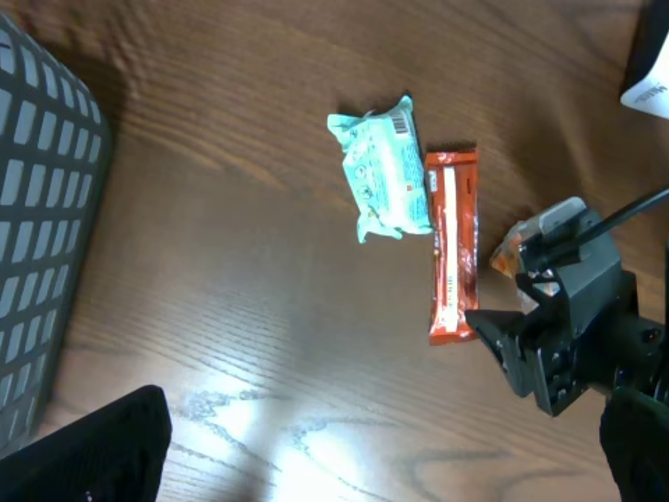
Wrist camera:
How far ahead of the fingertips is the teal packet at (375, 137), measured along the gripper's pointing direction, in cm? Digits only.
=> 31.8
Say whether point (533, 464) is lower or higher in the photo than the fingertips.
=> lower
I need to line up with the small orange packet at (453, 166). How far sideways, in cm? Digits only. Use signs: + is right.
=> 6.4
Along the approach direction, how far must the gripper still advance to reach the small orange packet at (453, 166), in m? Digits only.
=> 0.333
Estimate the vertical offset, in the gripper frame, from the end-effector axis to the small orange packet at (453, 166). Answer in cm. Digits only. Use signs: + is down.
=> 4.0
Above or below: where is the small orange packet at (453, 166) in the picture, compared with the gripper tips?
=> above
